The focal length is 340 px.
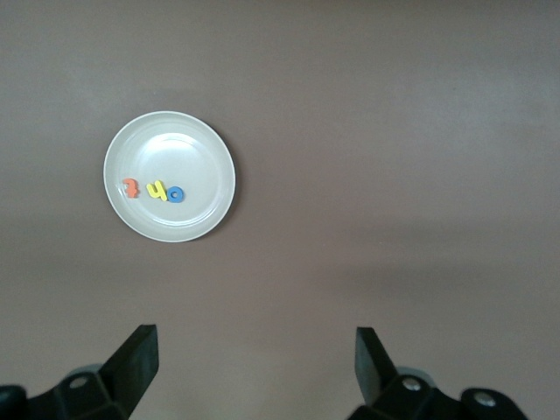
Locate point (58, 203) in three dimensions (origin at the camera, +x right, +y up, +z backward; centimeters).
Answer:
(-36.1, 1.3, -54.1)

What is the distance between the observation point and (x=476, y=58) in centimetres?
51.1

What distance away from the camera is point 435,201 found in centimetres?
55.1

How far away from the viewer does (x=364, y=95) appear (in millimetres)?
519

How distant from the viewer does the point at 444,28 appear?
503 millimetres

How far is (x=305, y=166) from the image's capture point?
0.537 m

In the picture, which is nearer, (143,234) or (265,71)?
(265,71)

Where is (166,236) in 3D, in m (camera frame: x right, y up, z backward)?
(-0.183, -0.040, -0.537)

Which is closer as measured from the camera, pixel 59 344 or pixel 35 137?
pixel 35 137

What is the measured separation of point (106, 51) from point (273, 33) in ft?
0.821

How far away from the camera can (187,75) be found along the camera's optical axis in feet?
1.667

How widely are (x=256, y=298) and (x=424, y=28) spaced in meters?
0.500

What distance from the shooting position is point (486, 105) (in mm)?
524

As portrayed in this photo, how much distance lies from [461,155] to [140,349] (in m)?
0.551

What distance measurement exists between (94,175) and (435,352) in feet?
2.143

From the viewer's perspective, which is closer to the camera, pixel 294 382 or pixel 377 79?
pixel 377 79

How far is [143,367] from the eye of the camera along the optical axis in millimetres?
133

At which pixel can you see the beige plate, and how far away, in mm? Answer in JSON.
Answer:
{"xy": [176, 141], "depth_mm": 521}
